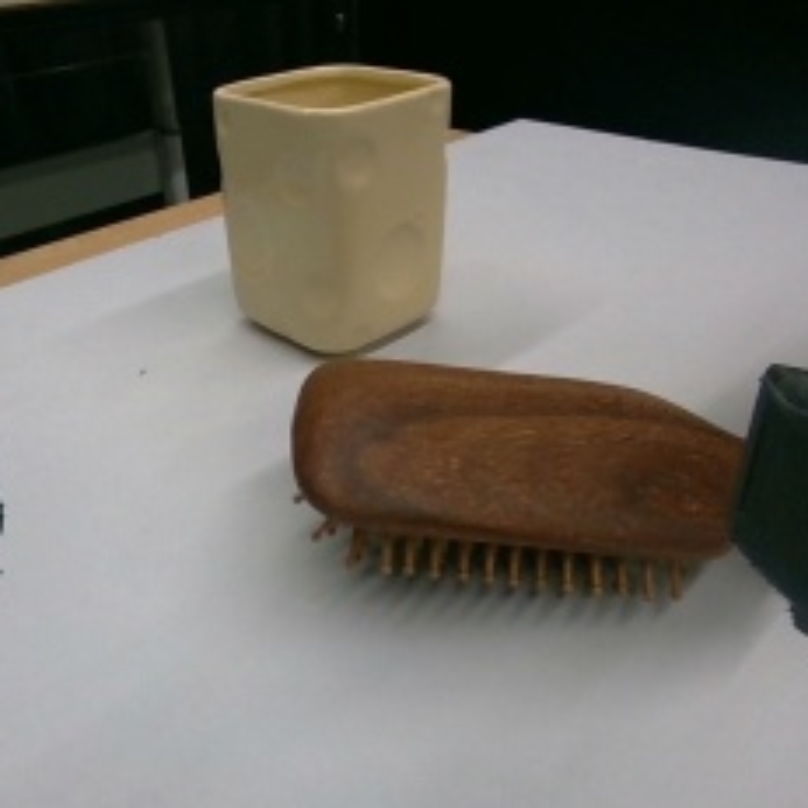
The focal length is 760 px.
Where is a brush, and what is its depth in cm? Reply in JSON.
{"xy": [515, 459], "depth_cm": 21.5}
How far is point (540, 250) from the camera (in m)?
0.447
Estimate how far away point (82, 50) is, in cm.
171.2
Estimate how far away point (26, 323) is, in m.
0.398
